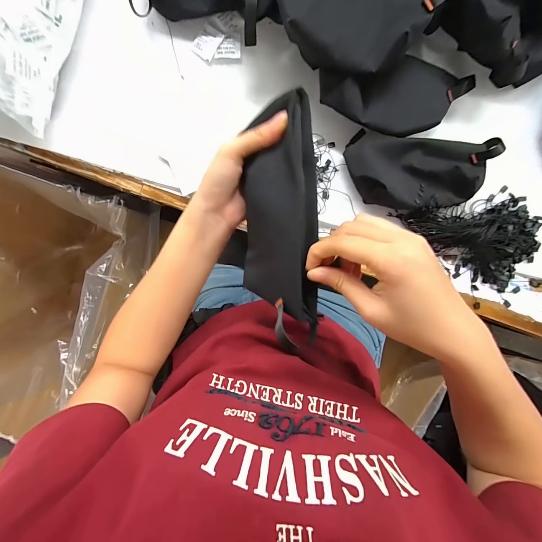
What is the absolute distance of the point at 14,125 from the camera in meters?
0.39

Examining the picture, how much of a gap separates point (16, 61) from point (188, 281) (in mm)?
390

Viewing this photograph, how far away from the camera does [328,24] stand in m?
0.31

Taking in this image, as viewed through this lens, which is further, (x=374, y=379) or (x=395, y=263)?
(x=374, y=379)

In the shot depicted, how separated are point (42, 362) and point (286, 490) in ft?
2.95

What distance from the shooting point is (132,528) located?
0.488 ft

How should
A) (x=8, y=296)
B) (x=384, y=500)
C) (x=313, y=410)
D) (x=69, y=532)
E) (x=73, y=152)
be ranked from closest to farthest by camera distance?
1. (x=69, y=532)
2. (x=384, y=500)
3. (x=313, y=410)
4. (x=73, y=152)
5. (x=8, y=296)

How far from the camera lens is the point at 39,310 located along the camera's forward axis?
3.327 feet

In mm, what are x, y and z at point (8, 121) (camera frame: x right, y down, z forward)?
(-378, -216, 385)

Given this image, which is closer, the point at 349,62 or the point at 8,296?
the point at 349,62

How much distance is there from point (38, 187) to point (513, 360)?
1295mm

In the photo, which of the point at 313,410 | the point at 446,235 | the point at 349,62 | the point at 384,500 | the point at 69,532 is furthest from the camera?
the point at 446,235

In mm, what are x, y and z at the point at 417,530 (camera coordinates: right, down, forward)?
(93, 166, 170)

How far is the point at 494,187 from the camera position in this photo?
0.39 m

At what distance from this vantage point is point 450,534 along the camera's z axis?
176 mm

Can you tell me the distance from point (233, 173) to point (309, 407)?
0.24m

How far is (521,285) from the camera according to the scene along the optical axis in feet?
1.31

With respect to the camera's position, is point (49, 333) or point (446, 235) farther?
point (49, 333)

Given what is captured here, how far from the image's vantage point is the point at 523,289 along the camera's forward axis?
398 millimetres

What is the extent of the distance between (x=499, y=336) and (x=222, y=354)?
4.084ft

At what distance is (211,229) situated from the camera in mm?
273

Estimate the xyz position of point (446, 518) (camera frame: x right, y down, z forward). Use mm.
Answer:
(122, 173, 186)

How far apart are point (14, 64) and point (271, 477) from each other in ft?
1.86
